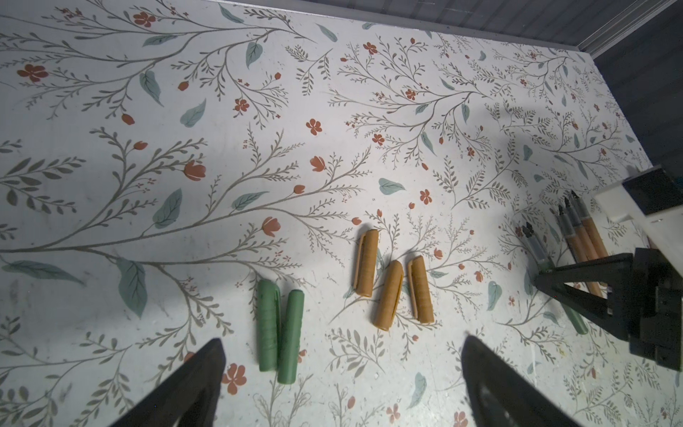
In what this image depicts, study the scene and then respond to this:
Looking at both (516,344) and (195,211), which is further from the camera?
(516,344)

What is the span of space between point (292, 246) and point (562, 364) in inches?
12.76

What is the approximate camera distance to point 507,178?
325 mm

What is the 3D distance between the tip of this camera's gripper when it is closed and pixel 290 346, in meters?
0.092

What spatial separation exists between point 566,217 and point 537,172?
70mm

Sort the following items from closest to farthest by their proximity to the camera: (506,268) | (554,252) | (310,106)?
(310,106)
(506,268)
(554,252)

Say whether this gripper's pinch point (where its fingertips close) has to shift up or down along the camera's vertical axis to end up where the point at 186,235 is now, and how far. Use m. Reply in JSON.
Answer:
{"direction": "up", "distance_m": 0.035}

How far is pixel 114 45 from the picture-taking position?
20.1 cm

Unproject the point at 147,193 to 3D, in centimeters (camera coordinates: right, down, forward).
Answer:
(-14.5, -1.4, 17.9)

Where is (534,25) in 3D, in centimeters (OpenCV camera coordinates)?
(39.0, -35.7, 48.2)

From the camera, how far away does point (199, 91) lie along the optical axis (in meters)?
0.214

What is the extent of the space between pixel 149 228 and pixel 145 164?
0.156ft

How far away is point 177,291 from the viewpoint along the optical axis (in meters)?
0.169

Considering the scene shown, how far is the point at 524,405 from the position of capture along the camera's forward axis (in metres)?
0.063

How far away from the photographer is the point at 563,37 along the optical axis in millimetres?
546

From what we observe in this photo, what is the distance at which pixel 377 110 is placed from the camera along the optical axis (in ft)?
0.922

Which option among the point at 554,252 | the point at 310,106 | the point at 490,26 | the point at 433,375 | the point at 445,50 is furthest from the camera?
the point at 490,26

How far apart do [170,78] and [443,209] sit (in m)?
0.293

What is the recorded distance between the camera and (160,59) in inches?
8.29

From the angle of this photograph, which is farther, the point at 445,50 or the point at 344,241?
the point at 445,50

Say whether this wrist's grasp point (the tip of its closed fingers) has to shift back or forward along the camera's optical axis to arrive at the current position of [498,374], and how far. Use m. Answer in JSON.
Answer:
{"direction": "back", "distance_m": 0.022}

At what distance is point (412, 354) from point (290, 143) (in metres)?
0.213

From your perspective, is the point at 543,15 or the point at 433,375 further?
the point at 543,15

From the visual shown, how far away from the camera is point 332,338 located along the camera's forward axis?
195 mm

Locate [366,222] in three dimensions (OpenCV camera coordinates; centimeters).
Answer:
(2.5, 0.9, 23.5)

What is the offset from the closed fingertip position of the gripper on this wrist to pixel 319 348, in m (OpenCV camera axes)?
(-0.017, 0.050, 0.094)
